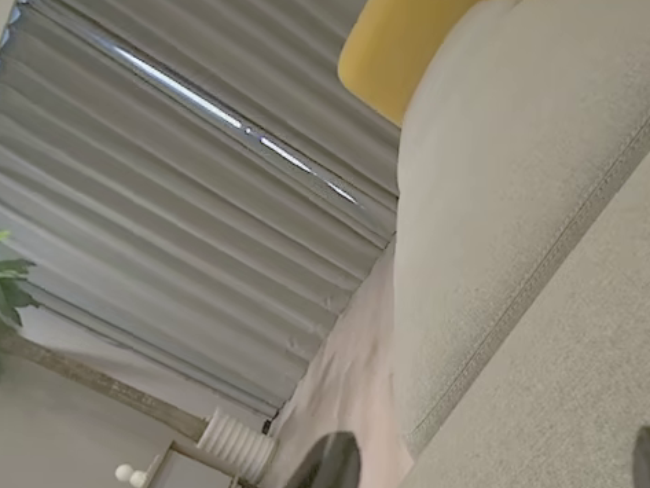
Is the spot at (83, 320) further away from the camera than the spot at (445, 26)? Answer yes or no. yes
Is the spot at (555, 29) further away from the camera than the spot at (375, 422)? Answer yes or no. no
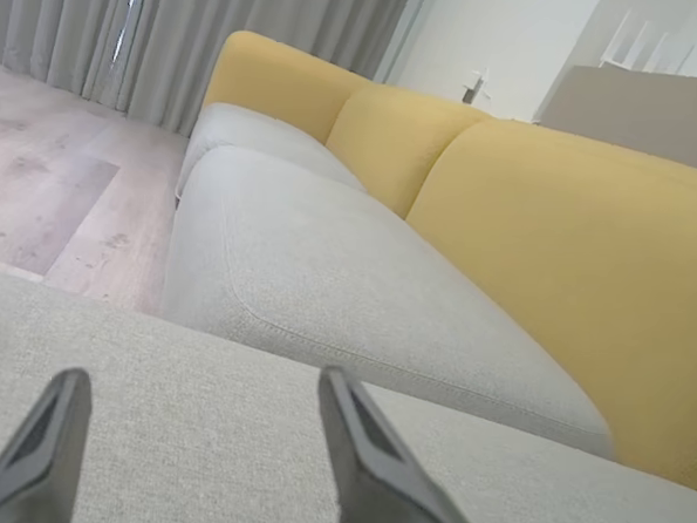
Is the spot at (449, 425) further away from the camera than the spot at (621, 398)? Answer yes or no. no
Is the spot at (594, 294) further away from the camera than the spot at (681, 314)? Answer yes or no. yes
